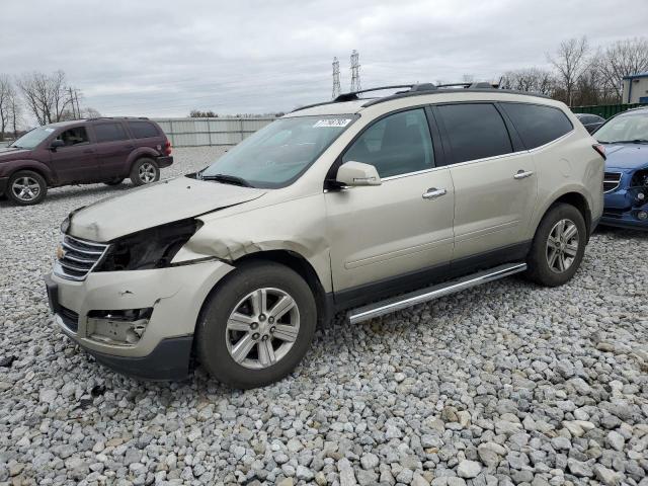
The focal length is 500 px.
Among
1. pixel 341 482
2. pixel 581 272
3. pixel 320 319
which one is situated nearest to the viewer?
pixel 341 482

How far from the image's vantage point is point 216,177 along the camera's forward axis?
377cm

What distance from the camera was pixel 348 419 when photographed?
2.88m

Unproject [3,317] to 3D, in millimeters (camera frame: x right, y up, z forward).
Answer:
(-2990, -694, 4645)

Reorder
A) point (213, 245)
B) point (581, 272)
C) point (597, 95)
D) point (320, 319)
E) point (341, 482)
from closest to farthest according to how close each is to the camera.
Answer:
point (341, 482) < point (213, 245) < point (320, 319) < point (581, 272) < point (597, 95)

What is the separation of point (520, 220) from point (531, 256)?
1.58 ft

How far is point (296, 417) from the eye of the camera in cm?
293

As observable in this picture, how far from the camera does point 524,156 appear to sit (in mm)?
4309

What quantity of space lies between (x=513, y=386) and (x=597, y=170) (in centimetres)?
279

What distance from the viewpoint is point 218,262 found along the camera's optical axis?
2889 mm

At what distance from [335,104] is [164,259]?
6.60 ft

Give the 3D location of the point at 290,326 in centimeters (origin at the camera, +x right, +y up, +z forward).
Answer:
(-22, -53, 318)

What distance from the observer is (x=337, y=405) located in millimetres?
3027

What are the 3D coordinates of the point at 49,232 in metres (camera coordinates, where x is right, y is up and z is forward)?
(-4.67, 0.18, 8.46)

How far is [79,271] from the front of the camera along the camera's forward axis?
3014 millimetres

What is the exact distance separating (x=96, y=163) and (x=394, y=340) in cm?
1062

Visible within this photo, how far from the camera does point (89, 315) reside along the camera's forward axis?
9.54 ft

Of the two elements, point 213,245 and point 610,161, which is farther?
point 610,161

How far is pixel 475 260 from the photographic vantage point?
13.4 feet

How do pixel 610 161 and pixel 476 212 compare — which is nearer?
pixel 476 212

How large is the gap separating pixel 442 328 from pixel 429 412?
1188 millimetres

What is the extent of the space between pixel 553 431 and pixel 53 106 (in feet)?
272

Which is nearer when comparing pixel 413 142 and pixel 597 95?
pixel 413 142
